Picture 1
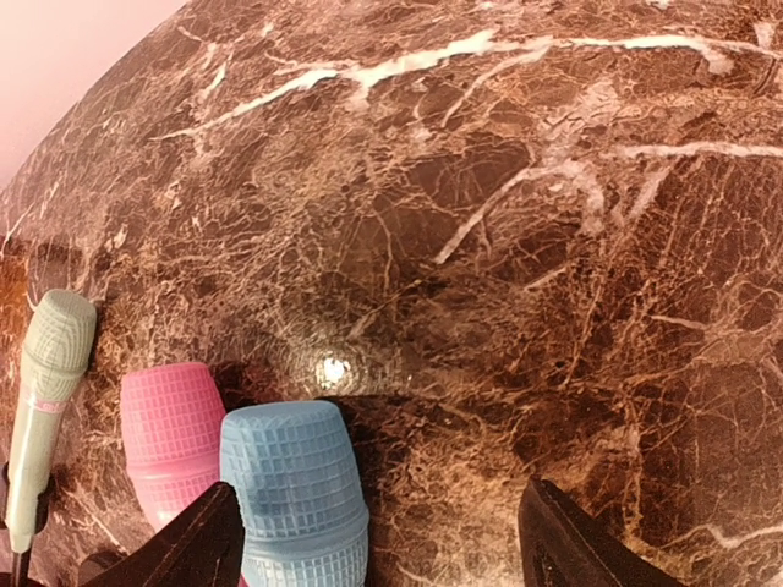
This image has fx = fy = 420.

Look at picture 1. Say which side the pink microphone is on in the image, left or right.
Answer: left
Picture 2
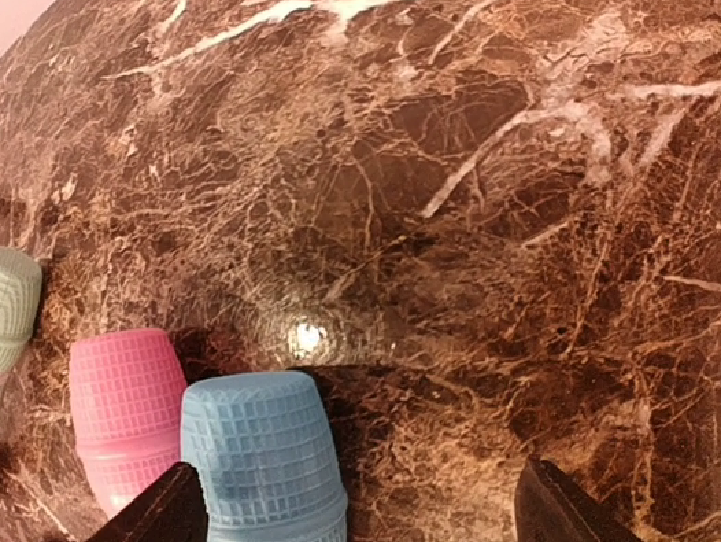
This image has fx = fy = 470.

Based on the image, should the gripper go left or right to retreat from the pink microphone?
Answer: right
